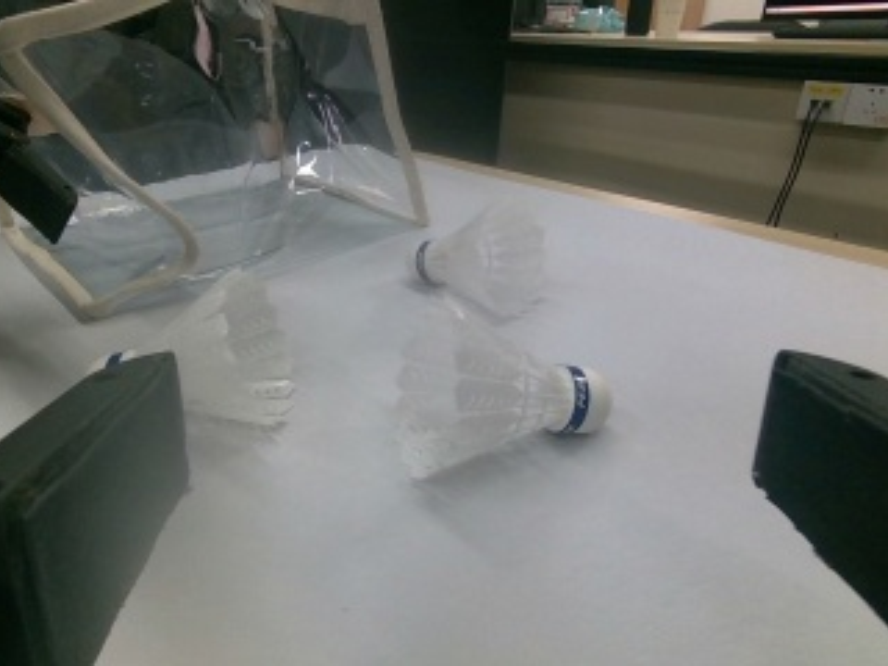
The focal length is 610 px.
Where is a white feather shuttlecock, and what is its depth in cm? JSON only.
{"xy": [209, 334], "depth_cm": 21.5}
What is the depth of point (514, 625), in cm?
16.4
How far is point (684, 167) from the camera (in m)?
1.60
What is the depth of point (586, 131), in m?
1.75
